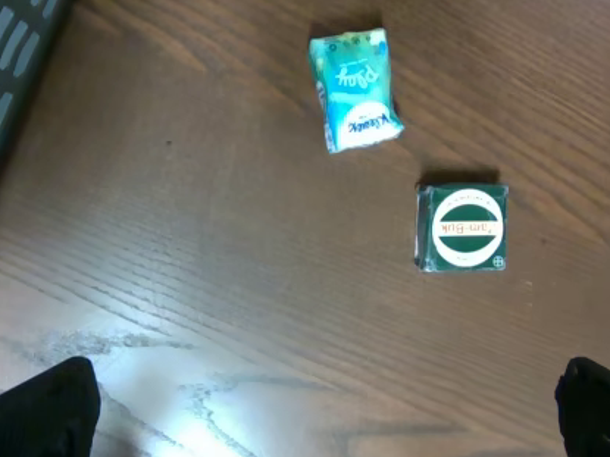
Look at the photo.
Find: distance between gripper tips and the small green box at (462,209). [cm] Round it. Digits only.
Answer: 27
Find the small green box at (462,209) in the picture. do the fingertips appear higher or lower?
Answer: lower
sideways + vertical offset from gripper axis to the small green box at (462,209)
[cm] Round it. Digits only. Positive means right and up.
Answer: [10, -7]
